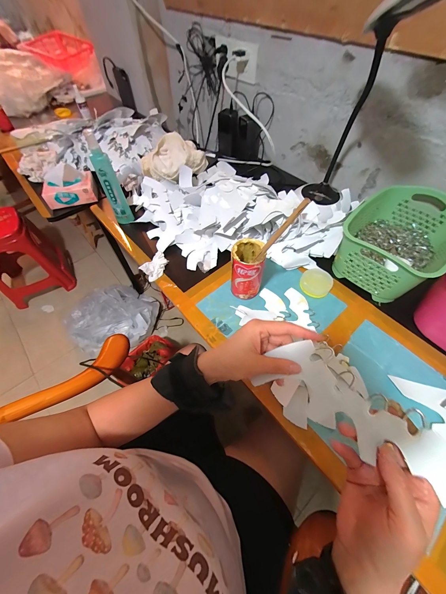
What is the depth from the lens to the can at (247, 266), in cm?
48.2
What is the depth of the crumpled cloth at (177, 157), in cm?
71.4
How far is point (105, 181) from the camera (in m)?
0.571
